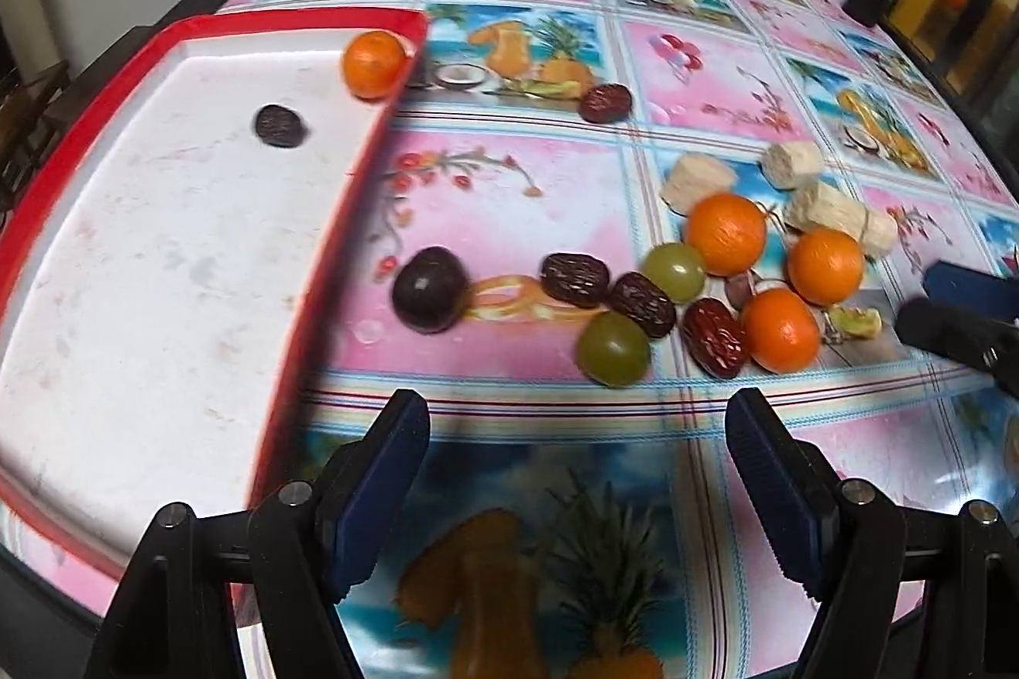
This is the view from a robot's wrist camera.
Query: Which way, left or right, should the red-rimmed white tray near [175, 257] be pushed, as seen from the camera, to bring it to the middle of the picture?
Result: right
Query: I want a half-size crop that includes the part of the red-rimmed white tray near [175, 257]. Which half do I discard, left or right?
Result: right
